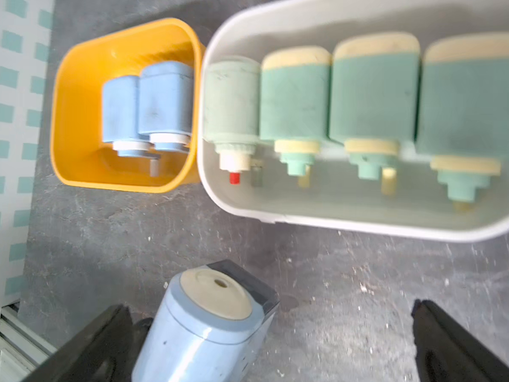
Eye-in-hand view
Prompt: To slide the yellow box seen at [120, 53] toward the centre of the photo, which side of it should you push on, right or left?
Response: left

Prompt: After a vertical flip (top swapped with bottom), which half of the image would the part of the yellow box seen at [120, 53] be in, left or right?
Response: left

